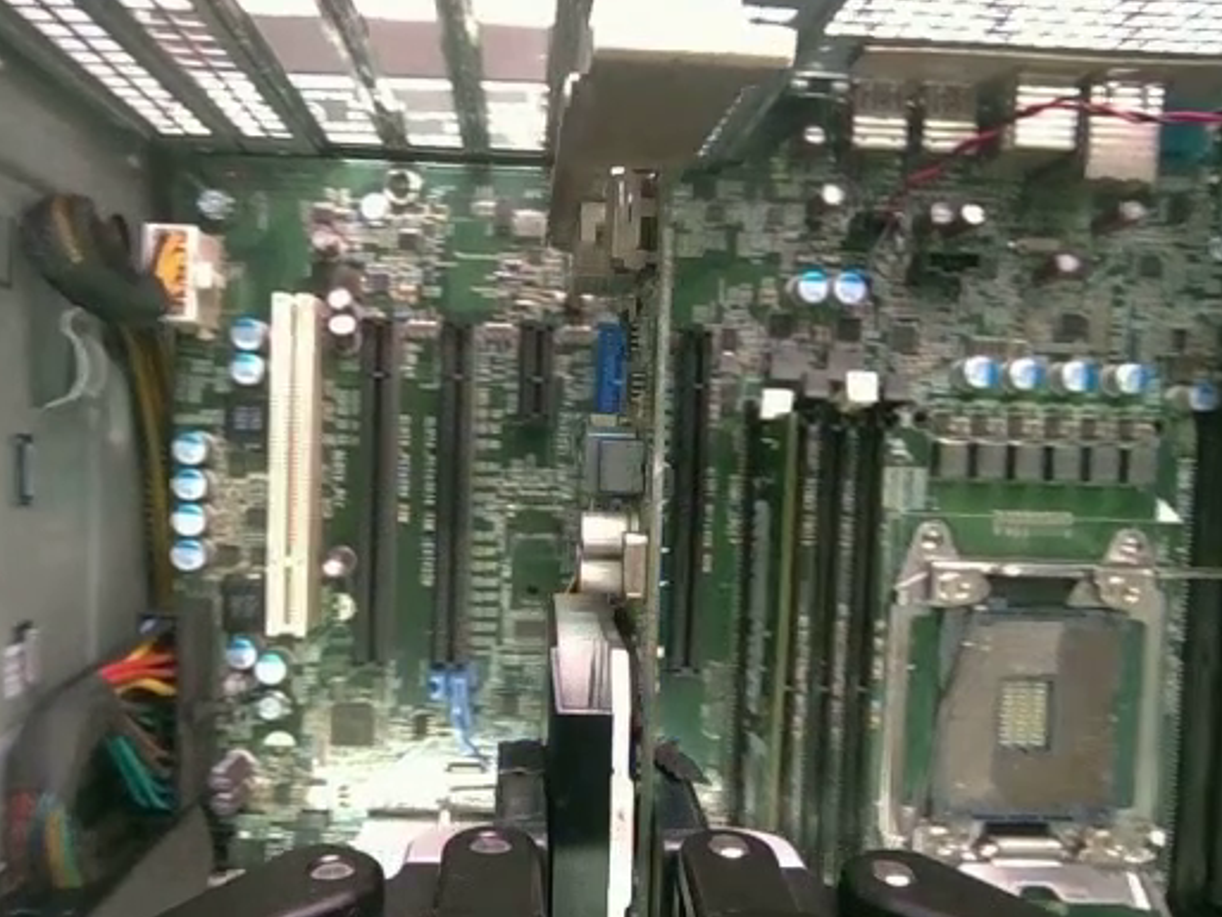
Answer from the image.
- How wide must the gripper open to fit around the CPU socket at pixel x=1025, y=708 (cm)? Just the number.
= 7.8
- How far is it from the gpu at pixel x=591, y=787 over to the CPU socket at pixel x=1025, y=708 (cm)? Just the number.
= 17.3
- farther from camera: the gpu at pixel x=591, y=787 or the CPU socket at pixel x=1025, y=708?
= CPU socket
